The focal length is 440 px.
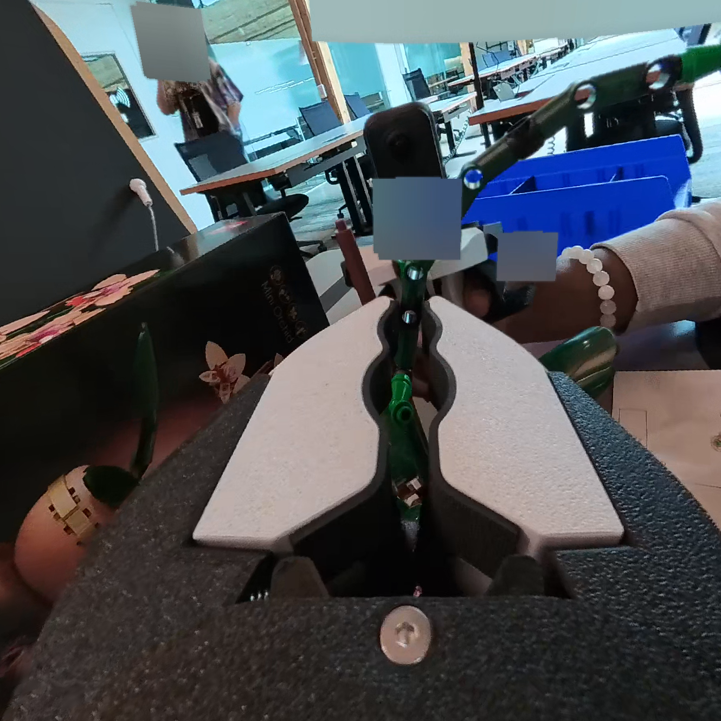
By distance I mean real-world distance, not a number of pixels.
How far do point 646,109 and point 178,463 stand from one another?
6.823 ft

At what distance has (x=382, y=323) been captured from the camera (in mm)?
113

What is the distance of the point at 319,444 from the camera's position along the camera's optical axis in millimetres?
81

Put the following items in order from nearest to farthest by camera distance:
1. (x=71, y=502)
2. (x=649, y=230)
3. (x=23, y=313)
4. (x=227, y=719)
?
(x=227, y=719) → (x=71, y=502) → (x=23, y=313) → (x=649, y=230)

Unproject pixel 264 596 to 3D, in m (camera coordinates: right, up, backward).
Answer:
(-0.013, -0.032, -0.065)

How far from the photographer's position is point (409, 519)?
0.171 meters

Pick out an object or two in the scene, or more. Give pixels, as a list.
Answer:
- green stem (402, 398)

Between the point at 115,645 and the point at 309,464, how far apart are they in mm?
33

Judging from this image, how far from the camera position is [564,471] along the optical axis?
7.1cm

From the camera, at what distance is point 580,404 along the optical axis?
8.3 cm

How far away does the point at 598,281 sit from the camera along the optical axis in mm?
297

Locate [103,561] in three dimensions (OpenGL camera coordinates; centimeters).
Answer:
(-3.5, -2.8, -6.8)

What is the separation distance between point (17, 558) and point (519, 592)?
19.4cm

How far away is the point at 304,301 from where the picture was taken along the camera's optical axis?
30.0 centimetres

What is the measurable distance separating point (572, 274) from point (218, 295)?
240 millimetres

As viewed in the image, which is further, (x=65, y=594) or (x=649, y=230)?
(x=649, y=230)

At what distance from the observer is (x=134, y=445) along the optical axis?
21.2cm

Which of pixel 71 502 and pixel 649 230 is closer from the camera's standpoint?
pixel 71 502
